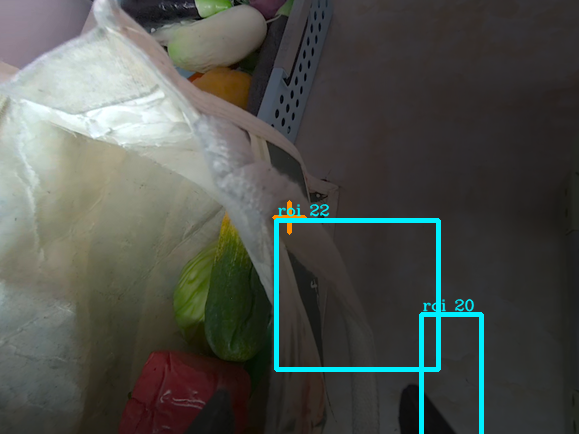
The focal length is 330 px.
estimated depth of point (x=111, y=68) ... 126 millimetres
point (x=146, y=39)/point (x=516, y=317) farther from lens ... Point (x=516, y=317)
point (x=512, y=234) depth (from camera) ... 255 millimetres
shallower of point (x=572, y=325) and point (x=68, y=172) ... Point (x=572, y=325)
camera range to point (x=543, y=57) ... 277 millimetres
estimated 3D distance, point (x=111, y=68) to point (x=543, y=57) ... 340 millimetres
